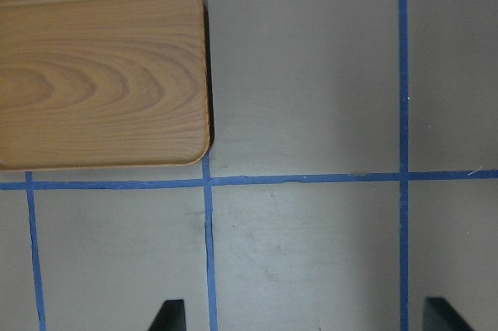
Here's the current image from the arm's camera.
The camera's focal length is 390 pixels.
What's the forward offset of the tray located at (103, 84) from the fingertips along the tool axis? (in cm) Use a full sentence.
Looking down the gripper's axis, the fingertips are behind the tray located at (103, 84) by 34.7 cm.
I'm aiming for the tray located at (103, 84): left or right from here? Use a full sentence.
Horizontally, the tray located at (103, 84) is offset from the gripper to the left.
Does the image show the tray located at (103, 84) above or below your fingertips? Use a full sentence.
The tray located at (103, 84) appears above the fingertips in the image.
